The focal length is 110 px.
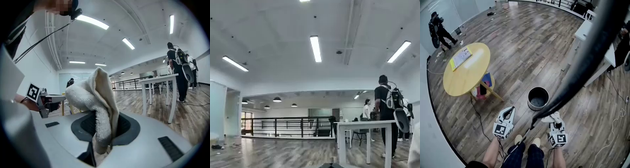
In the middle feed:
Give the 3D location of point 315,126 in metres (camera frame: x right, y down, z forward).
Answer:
(-0.031, 1.936, 4.616)

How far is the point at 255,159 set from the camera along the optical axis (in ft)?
5.70

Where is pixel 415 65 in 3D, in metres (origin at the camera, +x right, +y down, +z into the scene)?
(4.163, -1.088, 3.500)

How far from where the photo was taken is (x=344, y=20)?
3.07m

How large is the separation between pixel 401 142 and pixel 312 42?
13.282 feet

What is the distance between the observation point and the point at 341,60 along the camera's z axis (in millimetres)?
4914

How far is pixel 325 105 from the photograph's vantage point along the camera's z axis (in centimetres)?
512.2

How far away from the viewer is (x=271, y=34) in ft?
12.19

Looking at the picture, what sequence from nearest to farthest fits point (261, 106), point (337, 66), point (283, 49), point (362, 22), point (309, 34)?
point (362, 22), point (309, 34), point (283, 49), point (337, 66), point (261, 106)

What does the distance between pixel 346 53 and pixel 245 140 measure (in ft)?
17.79

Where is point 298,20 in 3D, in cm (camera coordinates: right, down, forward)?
(-51.1, -194.1, 320.6)

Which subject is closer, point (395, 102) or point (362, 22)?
point (395, 102)

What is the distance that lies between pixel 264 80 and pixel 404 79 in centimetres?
691.9

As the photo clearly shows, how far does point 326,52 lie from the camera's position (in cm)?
449.9

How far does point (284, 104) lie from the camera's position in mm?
5475

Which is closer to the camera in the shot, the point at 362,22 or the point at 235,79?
the point at 362,22

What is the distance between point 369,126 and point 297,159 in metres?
1.71

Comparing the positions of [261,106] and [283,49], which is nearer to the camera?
[283,49]

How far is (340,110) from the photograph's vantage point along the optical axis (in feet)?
16.18

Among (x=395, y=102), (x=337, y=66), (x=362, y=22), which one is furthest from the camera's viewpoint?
(x=337, y=66)

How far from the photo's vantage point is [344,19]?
3.02 m

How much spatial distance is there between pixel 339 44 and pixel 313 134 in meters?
3.98

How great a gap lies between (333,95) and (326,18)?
130.40 inches
